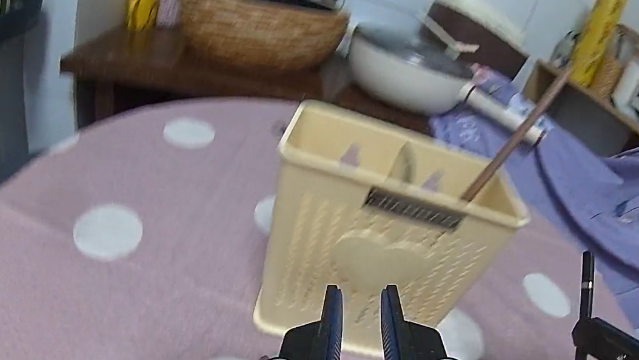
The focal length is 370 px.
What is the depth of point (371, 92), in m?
0.749
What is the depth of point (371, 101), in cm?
75.2
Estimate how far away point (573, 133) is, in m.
1.153
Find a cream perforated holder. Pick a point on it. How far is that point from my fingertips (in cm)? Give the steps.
Where the fingertips would meet: pixel (358, 297), depth ≈ 13.1 cm
Cream perforated holder: pixel (367, 215), depth ≈ 19.3 cm
Ahead = object depth - fingertip depth = 19.3 - 13.1 = 6.2 cm
Right of the fingertips ≈ 0.5 cm
Down from the fingertips ≈ -2.7 cm
Distance = √(ahead² + right² + down²) = √(6.2² + 0.5² + (-2.7)²) = 6.8 cm
